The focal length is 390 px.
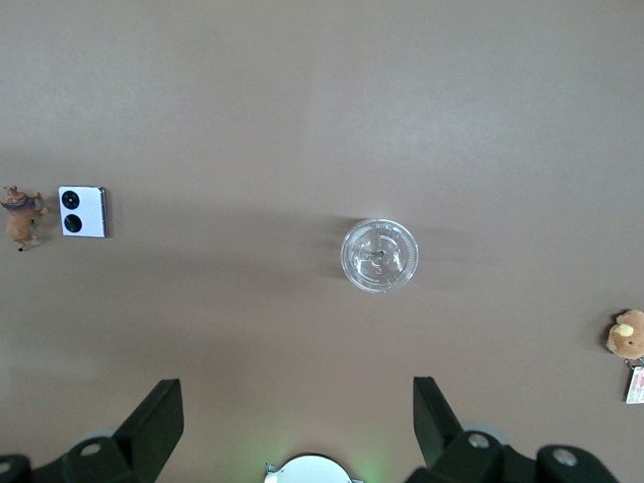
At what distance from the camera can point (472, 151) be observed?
603 millimetres

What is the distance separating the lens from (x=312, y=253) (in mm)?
655

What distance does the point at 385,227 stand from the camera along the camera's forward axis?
0.50 m

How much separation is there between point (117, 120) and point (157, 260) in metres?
0.24

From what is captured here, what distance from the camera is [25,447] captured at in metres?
0.78

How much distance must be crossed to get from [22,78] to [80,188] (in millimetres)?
196

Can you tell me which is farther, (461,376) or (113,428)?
(113,428)

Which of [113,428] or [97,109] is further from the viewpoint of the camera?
[113,428]

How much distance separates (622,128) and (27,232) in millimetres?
961

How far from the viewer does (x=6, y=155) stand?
0.66 metres

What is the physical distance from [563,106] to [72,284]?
865 mm

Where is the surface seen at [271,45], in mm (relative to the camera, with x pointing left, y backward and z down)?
(77, -596, -299)

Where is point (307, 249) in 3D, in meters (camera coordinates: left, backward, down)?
(0.024, -0.654, 0.013)

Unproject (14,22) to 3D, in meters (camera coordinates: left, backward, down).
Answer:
(0.484, -0.618, -0.344)

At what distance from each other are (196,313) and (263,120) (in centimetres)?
35.1

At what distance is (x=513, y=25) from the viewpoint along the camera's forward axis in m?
0.56

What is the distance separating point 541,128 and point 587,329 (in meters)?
0.34

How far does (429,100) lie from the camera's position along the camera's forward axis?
0.59m

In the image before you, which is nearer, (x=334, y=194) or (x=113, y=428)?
(x=334, y=194)

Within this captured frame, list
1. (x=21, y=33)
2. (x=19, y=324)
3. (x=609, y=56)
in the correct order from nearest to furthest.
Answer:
(x=609, y=56), (x=21, y=33), (x=19, y=324)

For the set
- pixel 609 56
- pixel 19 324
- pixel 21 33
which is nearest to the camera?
pixel 609 56

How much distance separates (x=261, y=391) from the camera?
0.71 metres

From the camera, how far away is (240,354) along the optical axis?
0.70 metres
